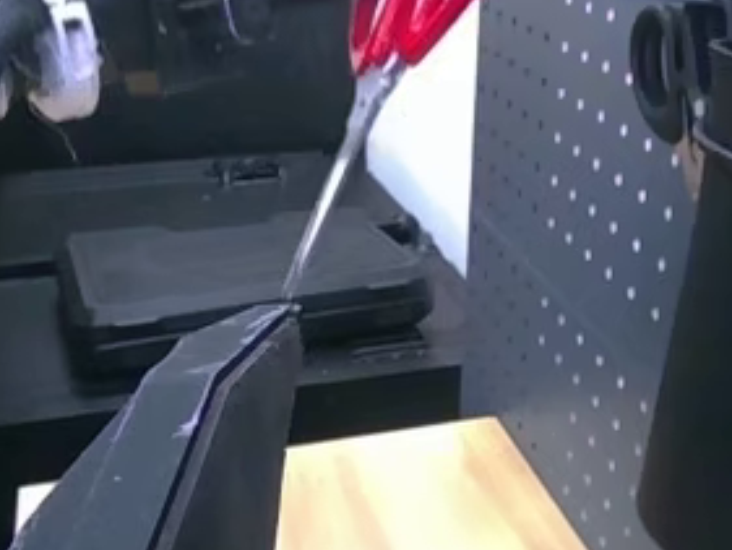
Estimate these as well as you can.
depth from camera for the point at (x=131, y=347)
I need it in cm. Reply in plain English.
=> Around 94.3 centimeters.
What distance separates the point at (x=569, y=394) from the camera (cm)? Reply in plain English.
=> It's 56.1 centimeters away.
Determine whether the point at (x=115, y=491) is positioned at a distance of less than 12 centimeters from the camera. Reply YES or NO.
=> YES
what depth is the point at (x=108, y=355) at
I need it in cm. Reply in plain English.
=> It's 93.8 centimeters away.
